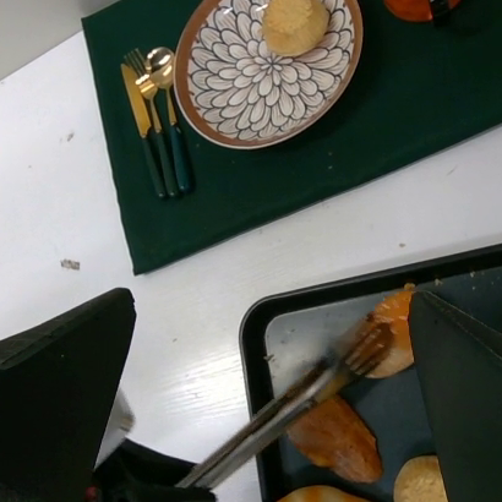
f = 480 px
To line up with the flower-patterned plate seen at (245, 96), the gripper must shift left.
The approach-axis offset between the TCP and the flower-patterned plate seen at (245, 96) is 14.3 inches.
